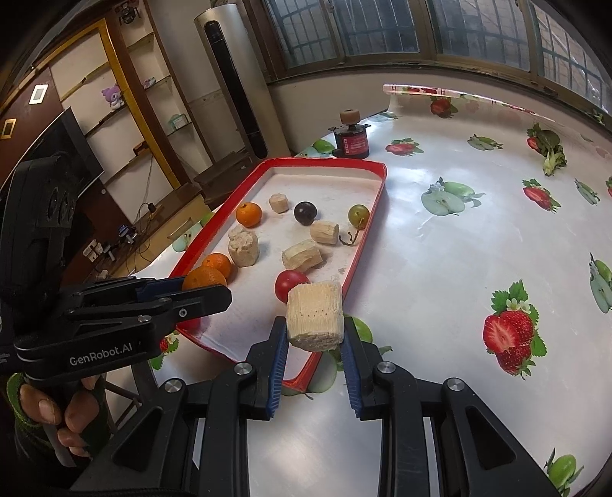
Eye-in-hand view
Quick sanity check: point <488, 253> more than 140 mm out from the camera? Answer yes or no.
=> yes
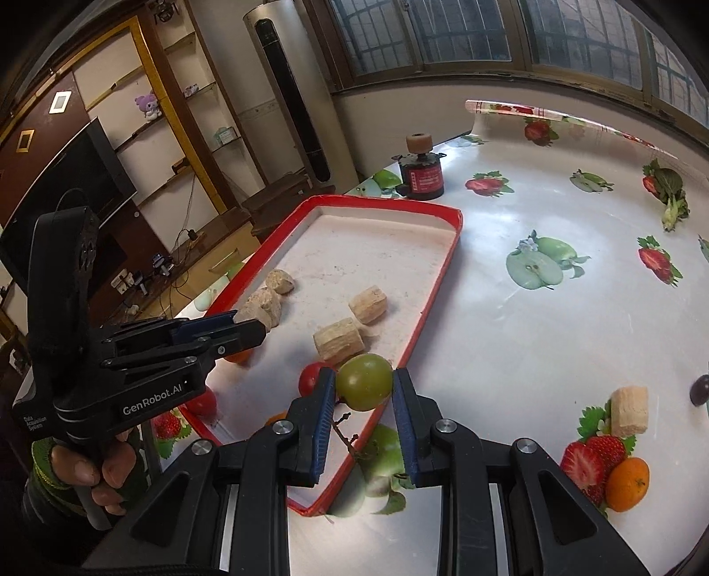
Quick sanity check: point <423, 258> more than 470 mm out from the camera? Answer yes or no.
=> no
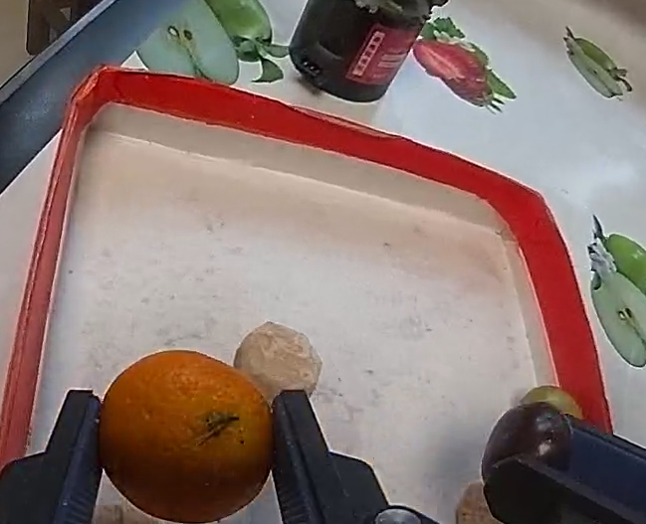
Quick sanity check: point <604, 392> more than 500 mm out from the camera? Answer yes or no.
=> no
